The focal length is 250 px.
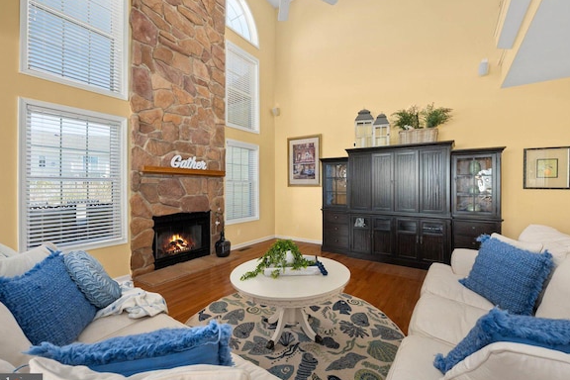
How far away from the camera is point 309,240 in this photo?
552 cm

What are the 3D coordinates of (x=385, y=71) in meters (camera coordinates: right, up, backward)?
(1.86, 2.18, -4.59)

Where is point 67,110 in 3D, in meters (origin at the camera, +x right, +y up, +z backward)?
(-2.48, 0.91, -2.95)

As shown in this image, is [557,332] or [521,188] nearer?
[557,332]

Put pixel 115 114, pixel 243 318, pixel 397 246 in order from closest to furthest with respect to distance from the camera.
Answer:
1. pixel 243 318
2. pixel 115 114
3. pixel 397 246

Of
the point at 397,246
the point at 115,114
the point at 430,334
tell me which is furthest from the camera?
the point at 397,246

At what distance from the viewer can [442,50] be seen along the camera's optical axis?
4.05 meters

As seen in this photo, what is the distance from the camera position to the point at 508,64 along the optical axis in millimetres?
3035

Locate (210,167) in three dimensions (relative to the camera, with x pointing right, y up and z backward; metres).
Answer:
(-1.33, 0.40, -4.59)

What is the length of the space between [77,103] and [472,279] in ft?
14.4

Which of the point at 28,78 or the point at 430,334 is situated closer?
the point at 430,334

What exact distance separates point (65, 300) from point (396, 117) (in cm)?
473

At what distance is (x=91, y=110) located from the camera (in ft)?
10.3

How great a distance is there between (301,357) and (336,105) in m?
4.51

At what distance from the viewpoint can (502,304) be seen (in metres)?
1.61

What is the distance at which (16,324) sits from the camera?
1044mm

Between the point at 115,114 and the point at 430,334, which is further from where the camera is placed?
the point at 115,114

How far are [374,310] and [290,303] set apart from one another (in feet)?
4.05

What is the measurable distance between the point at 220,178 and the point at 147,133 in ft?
4.86

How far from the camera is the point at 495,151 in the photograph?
341 cm

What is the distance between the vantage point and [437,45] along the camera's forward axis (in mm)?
4092

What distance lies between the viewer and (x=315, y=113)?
5434 mm

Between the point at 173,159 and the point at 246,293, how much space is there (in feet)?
9.13
